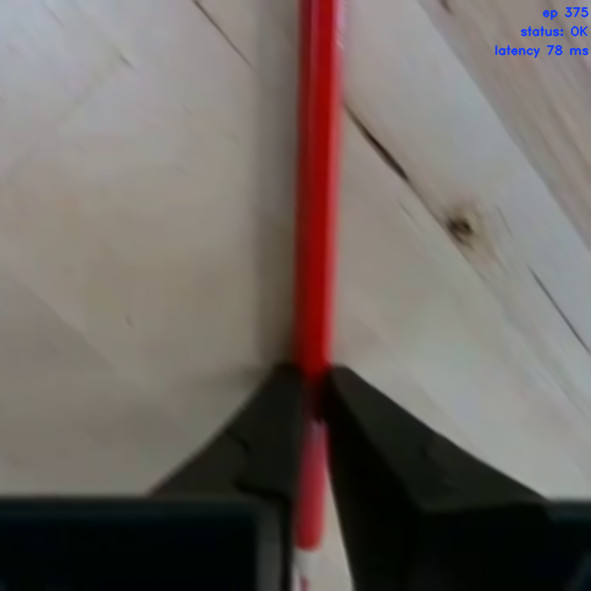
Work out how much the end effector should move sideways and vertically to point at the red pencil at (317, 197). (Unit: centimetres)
left: 0.2 cm and up: 4.0 cm

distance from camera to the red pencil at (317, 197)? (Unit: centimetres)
9.7 cm

